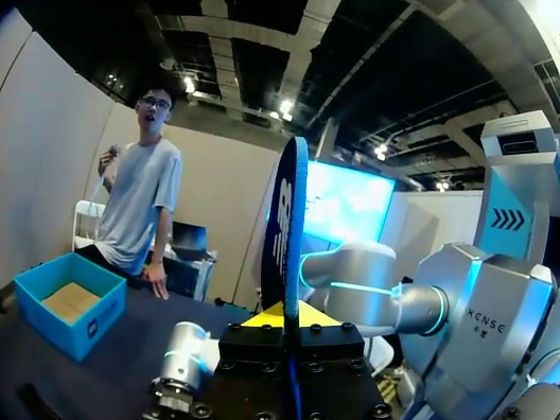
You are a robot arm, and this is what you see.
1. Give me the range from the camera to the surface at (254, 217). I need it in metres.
2.36 m
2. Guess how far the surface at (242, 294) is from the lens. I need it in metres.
2.34 m
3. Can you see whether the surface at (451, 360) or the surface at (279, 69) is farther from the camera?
the surface at (279, 69)
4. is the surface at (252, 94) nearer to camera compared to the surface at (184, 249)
no
